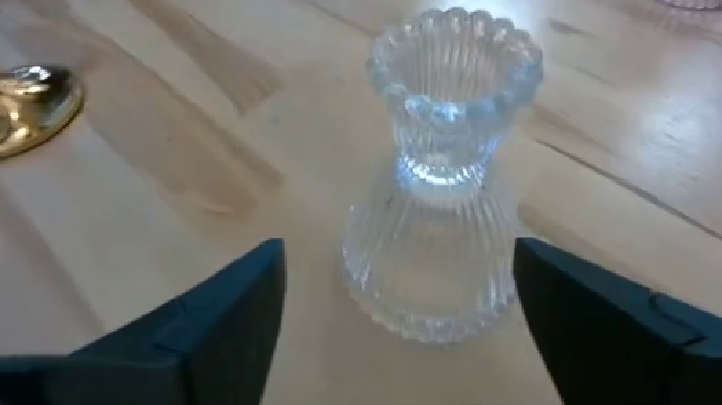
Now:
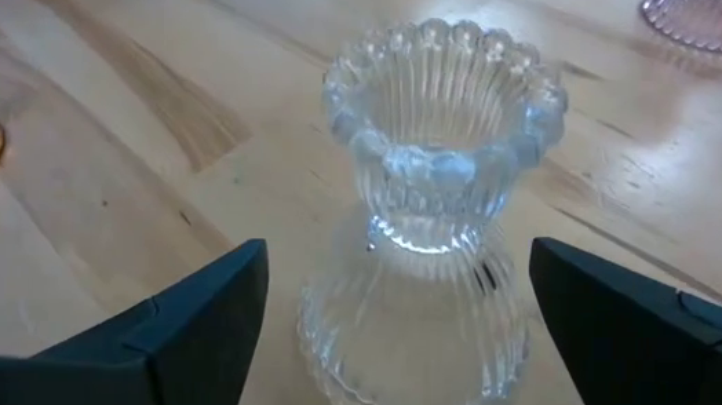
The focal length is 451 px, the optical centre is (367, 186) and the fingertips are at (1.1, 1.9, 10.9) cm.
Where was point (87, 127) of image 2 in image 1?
[149, 80]
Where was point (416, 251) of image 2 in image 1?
[435, 181]
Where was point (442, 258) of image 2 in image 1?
[456, 186]
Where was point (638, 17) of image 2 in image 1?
out of view
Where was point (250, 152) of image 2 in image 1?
[284, 98]
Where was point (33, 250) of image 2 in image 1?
[119, 173]
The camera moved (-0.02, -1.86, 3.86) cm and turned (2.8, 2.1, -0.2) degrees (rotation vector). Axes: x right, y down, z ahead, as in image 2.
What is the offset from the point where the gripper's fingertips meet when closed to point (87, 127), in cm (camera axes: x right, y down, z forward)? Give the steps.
Same point in image 1: (149, 80)
Lens distortion: small
With the camera's turn undone = (149, 80) rotated by (-2.8, -2.1, 0.2) degrees = (131, 100)
Parallax in x = 131 - 87 = 44 px
Pixels from centre = 131 - 367 = -236 px
Depth = (focal length × move right - pixels from centre × move ahead) / parallax = (451 × (-0.02) - (-236) × 3.86) / 44 = (-9.02 - (-910.96)) / 44 = 901.94 / 44 = 20.5 cm
Right of the camera ≈ -12.9 cm
Down from the camera ≈ -2.7 cm
Offset = (right, down, depth) - fingertips = (-12.9, -2.7, 20.5) - (1.1, 1.9, 10.9) = (-14.0, -4.6, 9.6) cm
Would closing now pinch that exact spot? no
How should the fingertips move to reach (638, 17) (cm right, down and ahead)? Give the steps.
Same point in image 1: out of view, so can't triangulate
Estimated depth ≈ 24.9 cm
Right of the camera ≈ 15.2 cm
Down from the camera ≈ -9.5 cm
Offset = (right, down, depth) - fingertips = (15.2, -9.5, 24.9) - (1.1, 1.9, 10.9) = (14.1, -11.4, 14.0) cm
Would closing now pinch that exact spot? no
